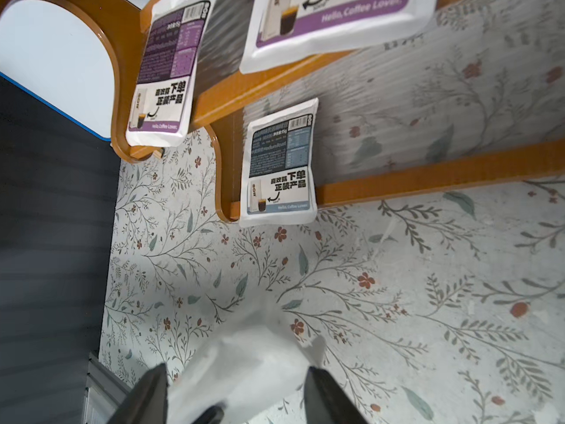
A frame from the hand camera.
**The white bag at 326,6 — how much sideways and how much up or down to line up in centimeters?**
3.9 cm to the right; 10.9 cm up

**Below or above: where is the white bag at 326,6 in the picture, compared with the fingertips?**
above

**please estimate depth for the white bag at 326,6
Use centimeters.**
13.7 cm

